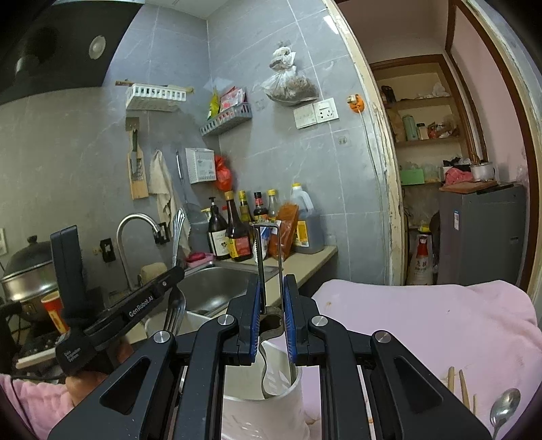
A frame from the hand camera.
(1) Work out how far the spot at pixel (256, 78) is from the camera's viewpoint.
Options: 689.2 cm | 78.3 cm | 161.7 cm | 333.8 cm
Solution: 78.3 cm
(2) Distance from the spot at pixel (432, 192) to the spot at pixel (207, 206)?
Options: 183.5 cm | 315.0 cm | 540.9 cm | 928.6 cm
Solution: 183.5 cm
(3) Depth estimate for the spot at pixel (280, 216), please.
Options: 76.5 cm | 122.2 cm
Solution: 76.5 cm
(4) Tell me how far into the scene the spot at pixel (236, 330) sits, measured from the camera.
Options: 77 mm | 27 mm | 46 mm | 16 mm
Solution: 77 mm
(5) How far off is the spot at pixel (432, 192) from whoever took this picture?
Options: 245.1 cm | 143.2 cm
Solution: 143.2 cm
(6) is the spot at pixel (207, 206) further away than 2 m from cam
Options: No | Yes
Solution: No
